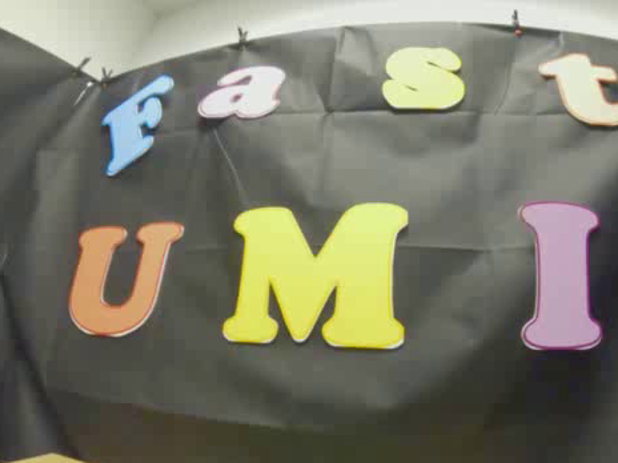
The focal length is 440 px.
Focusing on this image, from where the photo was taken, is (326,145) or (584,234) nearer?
(584,234)

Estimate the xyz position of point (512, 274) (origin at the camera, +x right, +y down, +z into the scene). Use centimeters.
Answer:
(36.5, 7.4, 70.5)

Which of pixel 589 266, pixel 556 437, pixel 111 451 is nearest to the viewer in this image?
pixel 556 437

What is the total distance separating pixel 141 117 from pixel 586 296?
50.30 inches

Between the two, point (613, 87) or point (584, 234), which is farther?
point (613, 87)

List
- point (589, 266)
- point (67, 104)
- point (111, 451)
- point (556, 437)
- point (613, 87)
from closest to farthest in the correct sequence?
1. point (556, 437)
2. point (589, 266)
3. point (111, 451)
4. point (613, 87)
5. point (67, 104)

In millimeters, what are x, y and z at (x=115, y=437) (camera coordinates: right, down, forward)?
(-447, 472, 762)

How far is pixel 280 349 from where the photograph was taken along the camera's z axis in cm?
77.5

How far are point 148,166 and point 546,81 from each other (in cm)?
106.4

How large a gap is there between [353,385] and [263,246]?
376 mm

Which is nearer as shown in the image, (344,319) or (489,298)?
(489,298)

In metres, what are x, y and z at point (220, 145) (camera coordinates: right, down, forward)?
(-0.226, -0.258, 1.059)

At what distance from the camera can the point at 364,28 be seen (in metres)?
1.184

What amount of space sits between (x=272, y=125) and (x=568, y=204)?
0.712 m

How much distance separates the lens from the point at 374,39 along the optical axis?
1148 millimetres

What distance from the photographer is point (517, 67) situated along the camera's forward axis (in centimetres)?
98.6

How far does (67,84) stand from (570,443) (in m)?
1.851

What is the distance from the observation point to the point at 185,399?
2.499ft

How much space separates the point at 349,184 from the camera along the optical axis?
0.916 metres

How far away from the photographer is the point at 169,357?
2.663 ft

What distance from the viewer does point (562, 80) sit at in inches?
36.21

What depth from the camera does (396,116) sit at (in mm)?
986

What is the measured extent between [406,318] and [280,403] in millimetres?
296
